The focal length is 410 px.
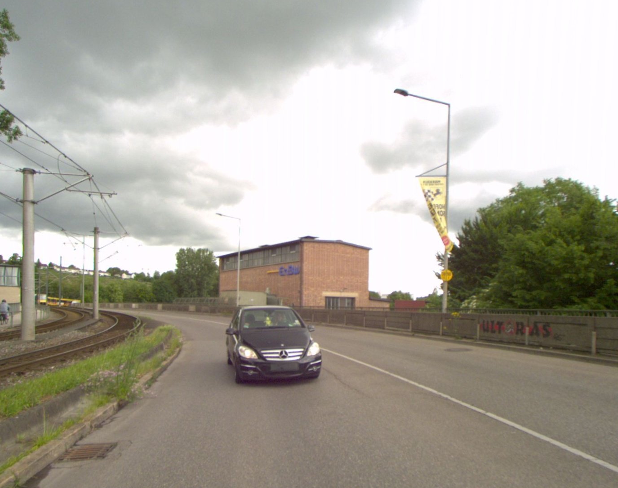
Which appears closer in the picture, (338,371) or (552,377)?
(552,377)

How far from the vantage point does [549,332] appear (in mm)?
11117

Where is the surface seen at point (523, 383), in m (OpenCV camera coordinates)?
(4.25, 2.77, 7.90)

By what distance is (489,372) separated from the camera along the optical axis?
9113mm

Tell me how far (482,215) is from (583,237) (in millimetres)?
9550

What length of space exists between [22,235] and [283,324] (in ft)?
38.7

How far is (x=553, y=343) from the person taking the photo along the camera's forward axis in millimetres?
10921

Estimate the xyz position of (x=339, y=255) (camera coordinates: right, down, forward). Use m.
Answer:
(3.71, 1.59, 51.26)

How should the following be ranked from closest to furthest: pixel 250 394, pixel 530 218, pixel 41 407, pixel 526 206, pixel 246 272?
1. pixel 41 407
2. pixel 250 394
3. pixel 530 218
4. pixel 526 206
5. pixel 246 272

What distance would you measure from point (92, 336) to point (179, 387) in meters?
14.0

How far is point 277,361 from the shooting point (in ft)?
25.0

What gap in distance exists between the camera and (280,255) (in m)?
52.4

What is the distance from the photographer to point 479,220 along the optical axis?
29217 millimetres

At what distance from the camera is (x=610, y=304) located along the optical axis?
16620 mm

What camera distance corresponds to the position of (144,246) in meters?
31.8

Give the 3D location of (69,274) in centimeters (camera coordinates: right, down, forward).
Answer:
(-4465, 588, 7482)

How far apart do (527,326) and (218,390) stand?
909 centimetres

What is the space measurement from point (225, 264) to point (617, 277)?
2157 inches

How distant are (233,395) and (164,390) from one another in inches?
64.0

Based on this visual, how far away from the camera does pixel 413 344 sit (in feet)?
49.8

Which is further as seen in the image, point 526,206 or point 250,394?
point 526,206

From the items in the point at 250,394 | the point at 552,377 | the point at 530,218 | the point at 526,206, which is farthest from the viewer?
the point at 526,206

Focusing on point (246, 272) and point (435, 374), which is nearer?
point (435, 374)
